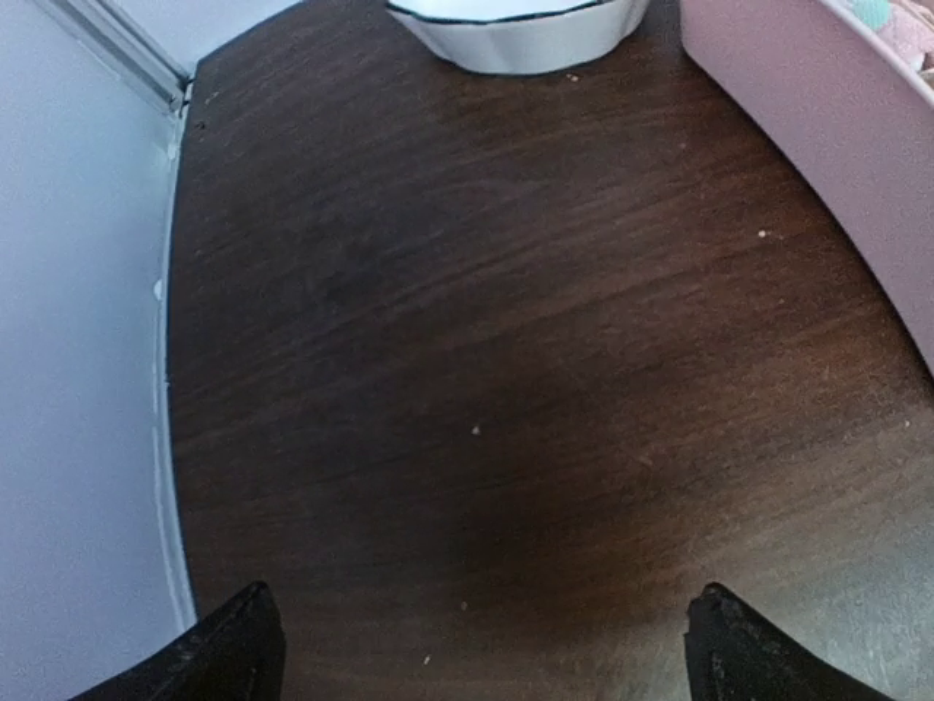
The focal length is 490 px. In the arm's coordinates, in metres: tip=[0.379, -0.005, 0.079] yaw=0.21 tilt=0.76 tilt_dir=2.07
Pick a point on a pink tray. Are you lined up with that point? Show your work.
Pink tray: pixel (835, 98)
Where the gripper would land if it went straight down: (534, 580)
Gap right in the picture: about 0.111 m
Gap up in the picture: about 0.136 m
Picture right, in the arm's axes = (cos(yaw), sin(yaw)) = (cos(0.21), sin(0.21)) = (0.978, 0.208)
Picture up, in the arm's axes = (-sin(yaw), cos(yaw)) = (-0.208, 0.978)
Move = gap right * picture right + gap up * picture up = 0.111 * (0.978, 0.208) + 0.136 * (-0.208, 0.978) = (0.080, 0.156) m
Goal = tip + move = (0.379, -0.005) + (0.080, 0.156) = (0.459, 0.151) m
Distance to move = sqrt(0.080^2 + 0.156^2) = 0.175 m
Lined up (within 0.02 m)? 0.175 >= 0.02, so no
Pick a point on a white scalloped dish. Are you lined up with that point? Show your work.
White scalloped dish: pixel (498, 37)
Where the gripper would land if it went straight down: (534, 580)
Gap right in the picture: about -0.001 m
Gap up in the picture: about 0.204 m
Picture right, in the arm's axes = (cos(yaw), sin(yaw)) = (cos(0.21), sin(0.21)) = (0.978, 0.208)
Picture up, in the arm's axes = (-sin(yaw), cos(yaw)) = (-0.208, 0.978)
Move = gap right * picture right + gap up * picture up = -0.001 * (0.978, 0.208) + 0.204 * (-0.208, 0.978) = (-0.043, 0.199) m
Goal = tip + move = (0.379, -0.005) + (-0.043, 0.199) = (0.336, 0.194) m
Distance to move = sqrt((-0.043)^2 + 0.199^2) = 0.204 m
Lined up (within 0.02 m)? 0.204 >= 0.02, so no
